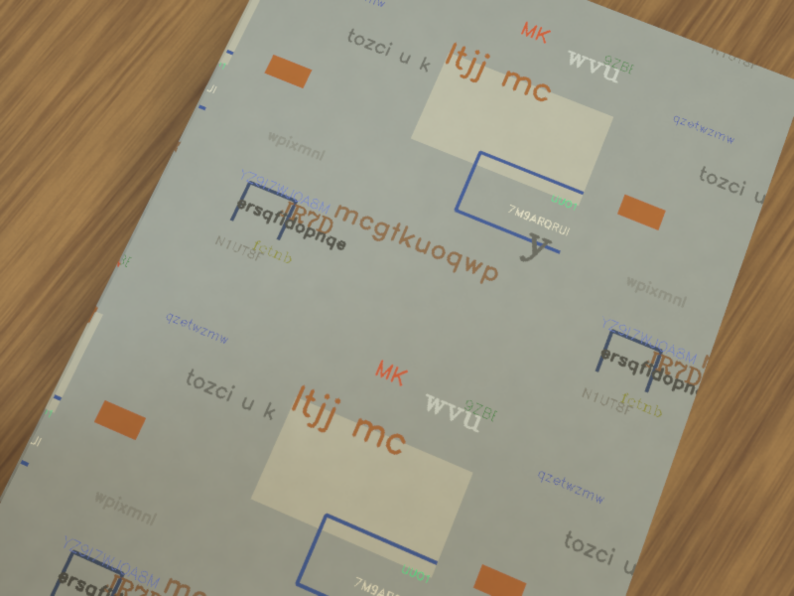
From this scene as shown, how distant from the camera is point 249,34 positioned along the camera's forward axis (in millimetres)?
220

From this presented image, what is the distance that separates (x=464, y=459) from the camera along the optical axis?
200 mm

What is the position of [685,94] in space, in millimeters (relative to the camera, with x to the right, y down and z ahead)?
(71, -50, 218)

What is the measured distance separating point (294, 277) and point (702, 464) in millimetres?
111

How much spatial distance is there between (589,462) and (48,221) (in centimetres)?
15.0

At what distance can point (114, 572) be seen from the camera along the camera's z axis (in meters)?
0.194

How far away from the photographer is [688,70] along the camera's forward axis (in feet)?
0.720

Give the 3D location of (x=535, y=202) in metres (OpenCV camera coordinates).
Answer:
(0.033, -0.023, 0.212)

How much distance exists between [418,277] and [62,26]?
12.4 cm

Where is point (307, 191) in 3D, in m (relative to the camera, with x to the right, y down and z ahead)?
(-0.022, -0.026, 0.212)

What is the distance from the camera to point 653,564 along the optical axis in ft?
0.706

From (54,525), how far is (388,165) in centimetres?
11.2

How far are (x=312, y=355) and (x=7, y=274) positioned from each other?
0.087 metres

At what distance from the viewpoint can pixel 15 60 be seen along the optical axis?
24.1 cm

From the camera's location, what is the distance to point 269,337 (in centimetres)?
20.5

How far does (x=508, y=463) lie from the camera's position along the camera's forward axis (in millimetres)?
200

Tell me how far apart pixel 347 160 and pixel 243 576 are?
0.099 meters

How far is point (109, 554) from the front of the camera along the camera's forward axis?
0.195 m
